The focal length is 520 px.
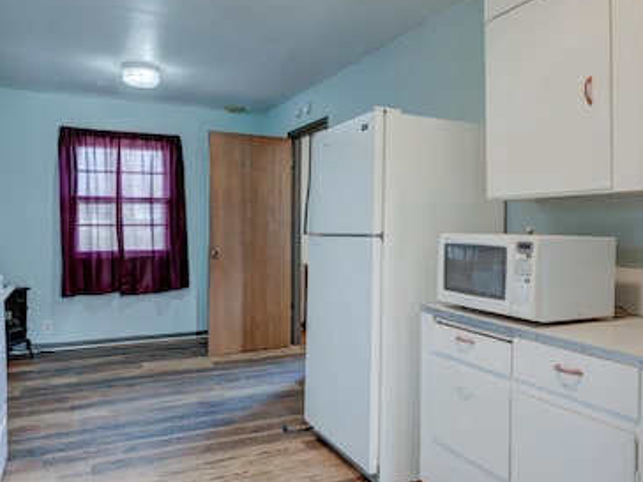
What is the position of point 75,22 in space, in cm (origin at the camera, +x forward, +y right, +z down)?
(319, -148, -132)

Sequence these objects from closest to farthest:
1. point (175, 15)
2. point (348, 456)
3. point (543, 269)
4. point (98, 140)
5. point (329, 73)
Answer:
point (543, 269) < point (348, 456) < point (175, 15) < point (329, 73) < point (98, 140)

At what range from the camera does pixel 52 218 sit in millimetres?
5008

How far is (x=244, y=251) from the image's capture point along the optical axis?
4939mm

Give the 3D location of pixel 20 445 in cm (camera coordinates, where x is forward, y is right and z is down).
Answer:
(284, -161, 110)

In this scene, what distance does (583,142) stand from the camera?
71.1 inches

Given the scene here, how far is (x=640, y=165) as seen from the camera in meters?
1.63

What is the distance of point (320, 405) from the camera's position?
288 centimetres

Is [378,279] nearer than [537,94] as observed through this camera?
No

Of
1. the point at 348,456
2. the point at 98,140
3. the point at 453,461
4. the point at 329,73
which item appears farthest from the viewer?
the point at 98,140

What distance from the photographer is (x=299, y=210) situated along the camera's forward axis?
519 cm

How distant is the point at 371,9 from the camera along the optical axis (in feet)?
9.67

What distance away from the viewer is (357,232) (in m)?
2.49

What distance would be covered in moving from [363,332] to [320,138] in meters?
1.08

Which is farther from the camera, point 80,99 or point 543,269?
point 80,99

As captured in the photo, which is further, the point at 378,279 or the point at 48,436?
the point at 48,436

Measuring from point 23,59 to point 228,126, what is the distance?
7.02 ft

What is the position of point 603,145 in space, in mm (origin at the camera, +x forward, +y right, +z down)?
(1744, 959, -325)

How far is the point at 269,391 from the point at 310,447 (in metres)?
1.00

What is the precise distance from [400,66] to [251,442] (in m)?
2.47

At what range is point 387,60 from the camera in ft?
11.5

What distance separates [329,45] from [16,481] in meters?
3.05

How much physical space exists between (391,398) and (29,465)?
1.81m
